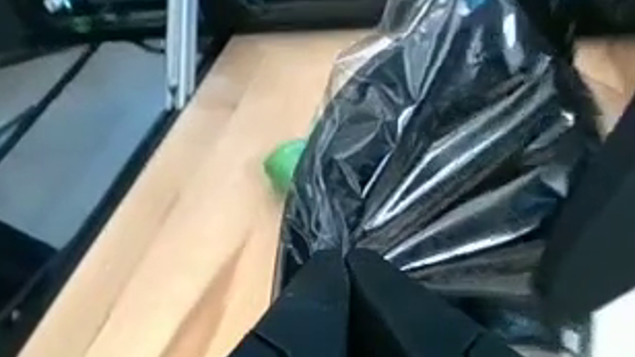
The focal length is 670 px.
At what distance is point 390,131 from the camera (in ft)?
0.430

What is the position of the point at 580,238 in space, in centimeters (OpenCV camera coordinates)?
(4.1, 0.9, 10.7)

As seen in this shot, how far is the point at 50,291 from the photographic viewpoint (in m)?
0.462

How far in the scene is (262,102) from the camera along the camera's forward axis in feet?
1.826

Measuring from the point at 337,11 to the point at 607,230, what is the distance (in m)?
0.519

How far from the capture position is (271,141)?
1.699 feet

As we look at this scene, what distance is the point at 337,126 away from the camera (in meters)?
0.131

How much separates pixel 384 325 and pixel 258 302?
33.9cm

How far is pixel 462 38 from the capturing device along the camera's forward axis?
0.475ft

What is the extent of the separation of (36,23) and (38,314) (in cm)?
41.1

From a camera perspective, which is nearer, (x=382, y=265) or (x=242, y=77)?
(x=382, y=265)

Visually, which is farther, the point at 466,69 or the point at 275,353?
the point at 466,69

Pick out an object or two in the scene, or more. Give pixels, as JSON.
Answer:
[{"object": "crinkly clear packet", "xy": [452, 126]}]

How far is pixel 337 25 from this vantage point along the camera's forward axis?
0.604 metres

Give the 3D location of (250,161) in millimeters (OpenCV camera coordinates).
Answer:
(-51, -13, 506)

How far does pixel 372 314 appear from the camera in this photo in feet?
0.273

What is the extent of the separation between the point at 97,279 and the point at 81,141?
1754 mm

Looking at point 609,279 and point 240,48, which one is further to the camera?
point 240,48
